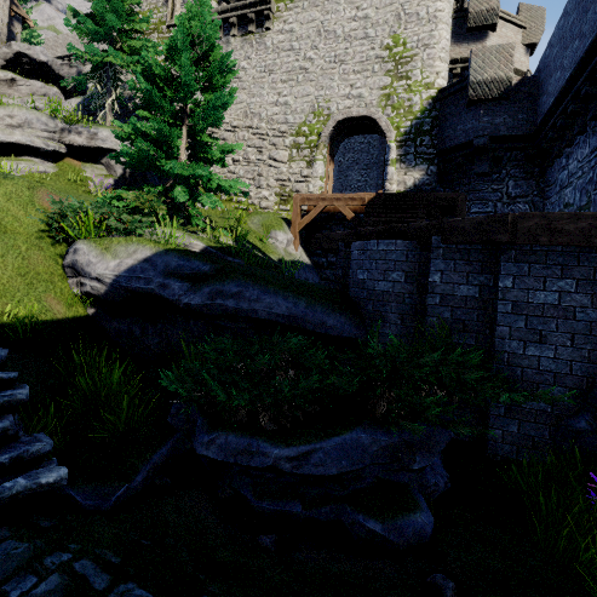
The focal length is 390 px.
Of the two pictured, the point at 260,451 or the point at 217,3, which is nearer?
the point at 260,451

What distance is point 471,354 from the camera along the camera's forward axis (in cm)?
492

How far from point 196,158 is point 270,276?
616 cm

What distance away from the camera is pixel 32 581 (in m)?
2.82

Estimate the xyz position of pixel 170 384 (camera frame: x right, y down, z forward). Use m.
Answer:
(-1.66, 1.08, 4.99)

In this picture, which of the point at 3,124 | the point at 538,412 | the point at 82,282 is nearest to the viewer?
the point at 538,412

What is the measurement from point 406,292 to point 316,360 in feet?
8.37

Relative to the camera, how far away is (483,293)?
20.5 feet

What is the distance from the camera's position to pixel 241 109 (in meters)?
18.5

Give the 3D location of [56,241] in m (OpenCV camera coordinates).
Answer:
(-5.44, -1.29, 8.27)

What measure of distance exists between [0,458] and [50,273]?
16.5ft

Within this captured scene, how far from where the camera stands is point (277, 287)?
7207 mm

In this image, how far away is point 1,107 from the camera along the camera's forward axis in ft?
38.3

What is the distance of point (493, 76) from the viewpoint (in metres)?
13.4

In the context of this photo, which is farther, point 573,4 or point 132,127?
point 573,4

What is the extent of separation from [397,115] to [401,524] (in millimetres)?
15963

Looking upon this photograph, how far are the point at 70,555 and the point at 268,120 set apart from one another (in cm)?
1840

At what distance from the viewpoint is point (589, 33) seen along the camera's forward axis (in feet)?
28.4

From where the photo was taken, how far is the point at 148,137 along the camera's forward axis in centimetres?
969

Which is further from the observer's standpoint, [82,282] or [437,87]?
[437,87]

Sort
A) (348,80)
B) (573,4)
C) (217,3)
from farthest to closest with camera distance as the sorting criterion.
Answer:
(217,3) > (348,80) > (573,4)

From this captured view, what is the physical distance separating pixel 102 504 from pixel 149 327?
402 centimetres

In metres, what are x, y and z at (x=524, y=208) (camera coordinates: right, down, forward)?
(8.07, -3.29, 14.22)
